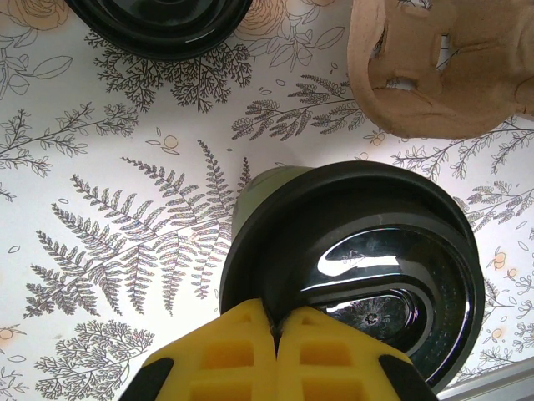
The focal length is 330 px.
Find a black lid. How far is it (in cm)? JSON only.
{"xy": [362, 241], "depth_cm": 8.7}
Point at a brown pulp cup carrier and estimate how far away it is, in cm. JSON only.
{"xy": [485, 85], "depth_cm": 18.3}
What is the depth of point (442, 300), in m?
0.098
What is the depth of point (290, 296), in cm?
8.4
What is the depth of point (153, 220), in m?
0.193
